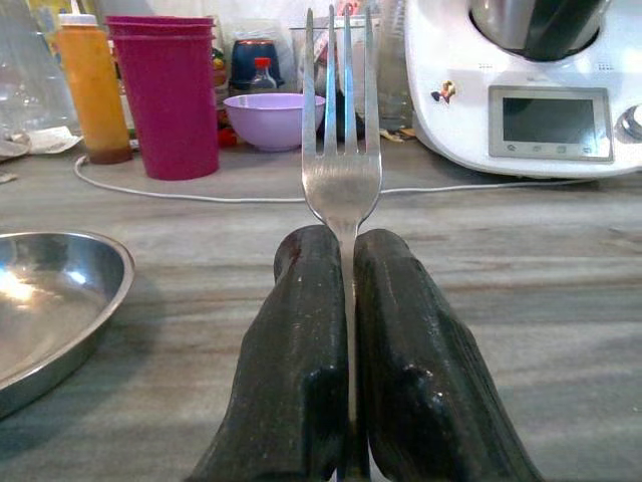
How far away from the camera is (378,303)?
6.8 cm

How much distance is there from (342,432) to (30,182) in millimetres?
509

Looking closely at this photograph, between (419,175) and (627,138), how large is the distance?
205 millimetres

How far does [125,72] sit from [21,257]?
0.238 meters

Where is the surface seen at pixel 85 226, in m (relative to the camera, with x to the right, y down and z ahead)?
(-0.201, -0.007, 0.344)

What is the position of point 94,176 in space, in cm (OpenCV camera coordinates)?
(-25.9, -6.6, 46.1)

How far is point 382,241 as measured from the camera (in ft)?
0.300

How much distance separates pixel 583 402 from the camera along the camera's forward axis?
0.591ft

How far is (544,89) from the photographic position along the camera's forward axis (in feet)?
1.408

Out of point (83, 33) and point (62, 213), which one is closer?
point (62, 213)

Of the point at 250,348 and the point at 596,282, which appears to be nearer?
the point at 250,348

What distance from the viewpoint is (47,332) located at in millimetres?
213

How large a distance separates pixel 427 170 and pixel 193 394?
1.218 ft

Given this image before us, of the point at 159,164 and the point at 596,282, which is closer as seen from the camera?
the point at 596,282

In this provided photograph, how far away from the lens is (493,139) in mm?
424

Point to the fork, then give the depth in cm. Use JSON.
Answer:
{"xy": [342, 161], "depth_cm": 12.7}

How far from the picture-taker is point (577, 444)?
16.2 cm

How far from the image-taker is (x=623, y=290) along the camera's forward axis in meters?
0.256
